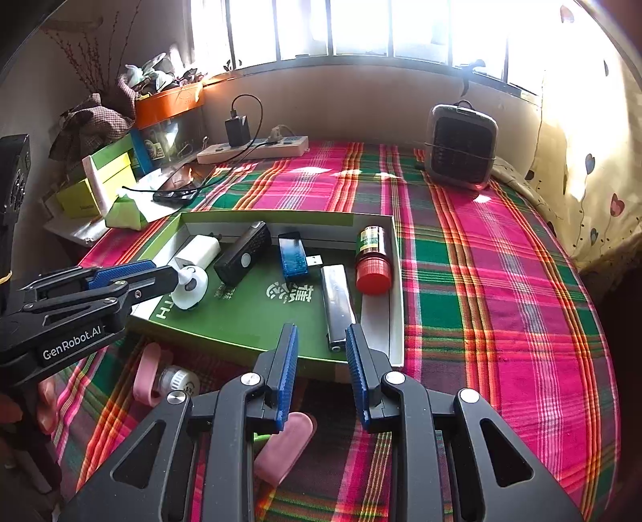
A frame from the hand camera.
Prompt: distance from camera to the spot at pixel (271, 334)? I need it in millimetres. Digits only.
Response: 180

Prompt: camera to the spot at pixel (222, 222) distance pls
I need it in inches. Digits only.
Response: 10.2

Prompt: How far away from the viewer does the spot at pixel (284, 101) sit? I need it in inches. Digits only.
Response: 20.5

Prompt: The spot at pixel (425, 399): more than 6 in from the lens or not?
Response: no

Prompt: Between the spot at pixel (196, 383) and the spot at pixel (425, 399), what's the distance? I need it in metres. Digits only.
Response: 0.147

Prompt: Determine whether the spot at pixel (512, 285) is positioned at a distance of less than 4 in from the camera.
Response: no

